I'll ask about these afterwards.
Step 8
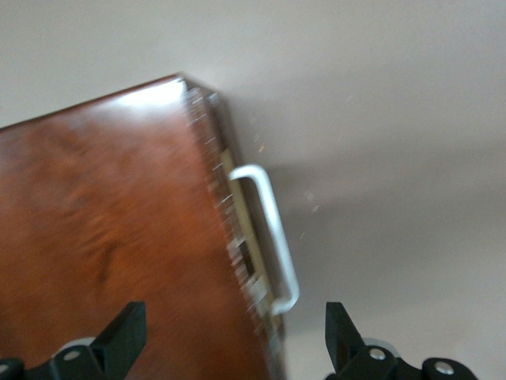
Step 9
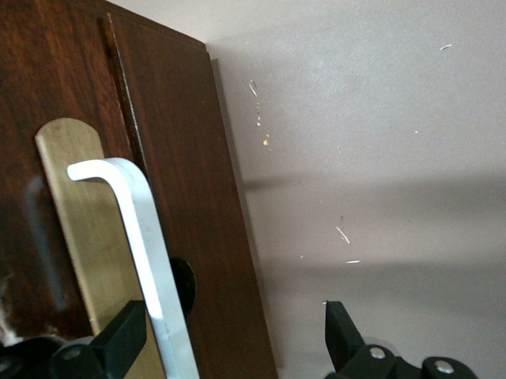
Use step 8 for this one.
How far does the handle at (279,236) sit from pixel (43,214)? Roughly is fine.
Pixel (43,214) and the handle at (279,236) are 21 cm apart.
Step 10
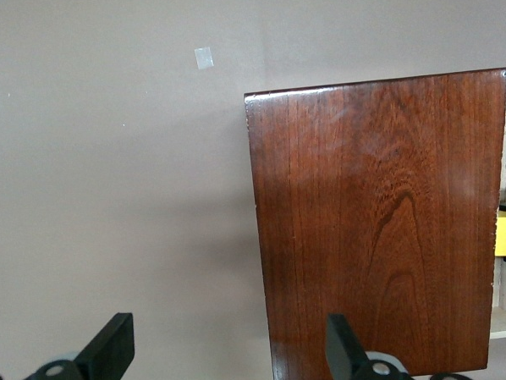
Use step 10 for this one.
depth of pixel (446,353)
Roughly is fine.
Seen from the camera, pixel (446,353) lies at a depth of 38 cm.
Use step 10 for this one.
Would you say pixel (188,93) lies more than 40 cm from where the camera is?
Yep.
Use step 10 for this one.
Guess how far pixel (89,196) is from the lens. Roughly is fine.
In camera coordinates, pixel (89,196) has a depth of 55 cm.
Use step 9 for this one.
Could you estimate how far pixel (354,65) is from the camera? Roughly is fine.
The z-distance from the camera to pixel (354,65) is 22 cm.
